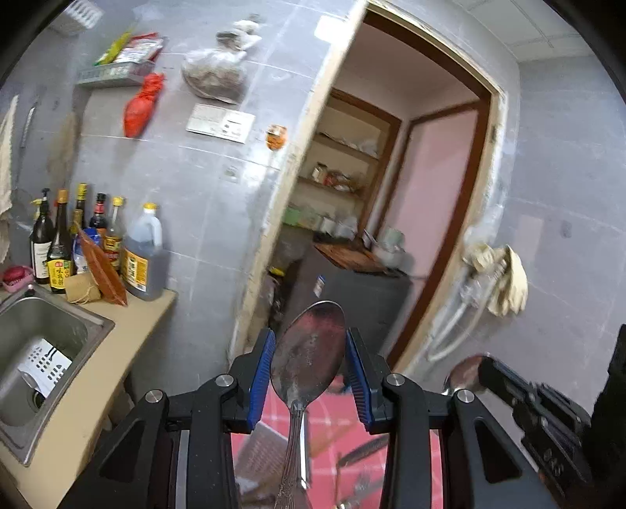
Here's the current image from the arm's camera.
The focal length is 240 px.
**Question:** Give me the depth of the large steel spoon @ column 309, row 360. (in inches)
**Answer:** 4.4 inches

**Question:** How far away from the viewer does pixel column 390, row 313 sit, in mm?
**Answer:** 1283 millimeters

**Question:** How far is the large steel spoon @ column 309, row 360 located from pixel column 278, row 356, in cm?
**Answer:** 1.5 centimeters

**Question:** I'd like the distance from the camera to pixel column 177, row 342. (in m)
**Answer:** 0.697 meters

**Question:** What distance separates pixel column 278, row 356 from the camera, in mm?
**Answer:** 111 millimeters

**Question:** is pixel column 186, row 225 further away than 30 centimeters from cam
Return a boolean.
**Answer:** true

